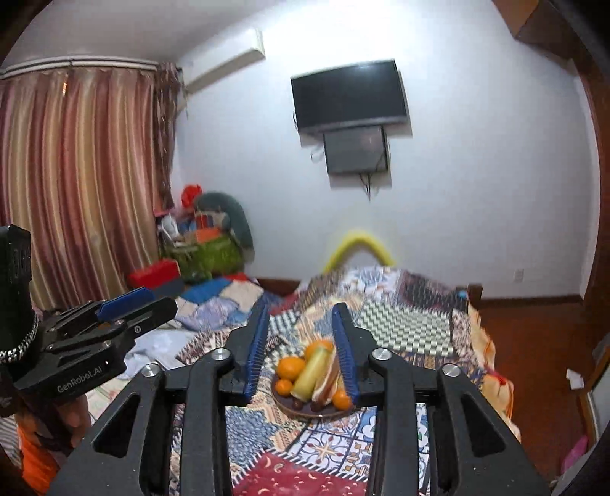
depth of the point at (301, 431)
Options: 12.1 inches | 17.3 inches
12.1 inches
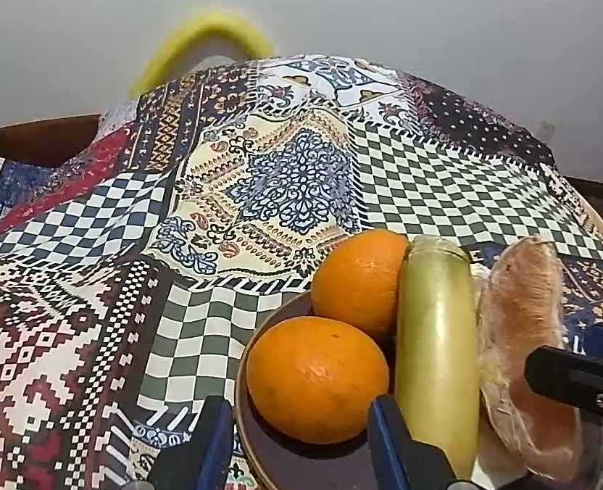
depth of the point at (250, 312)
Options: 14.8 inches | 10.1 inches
10.1 inches
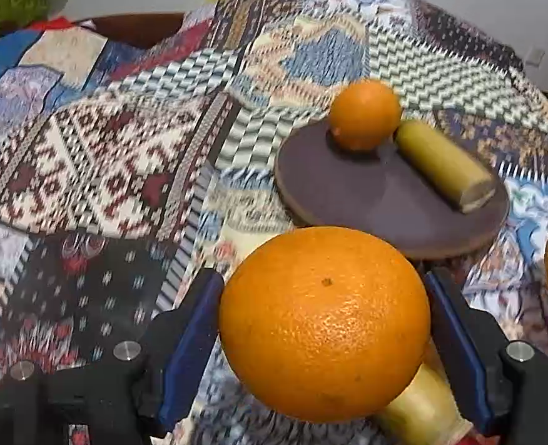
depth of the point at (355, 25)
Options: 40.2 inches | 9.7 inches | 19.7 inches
19.7 inches
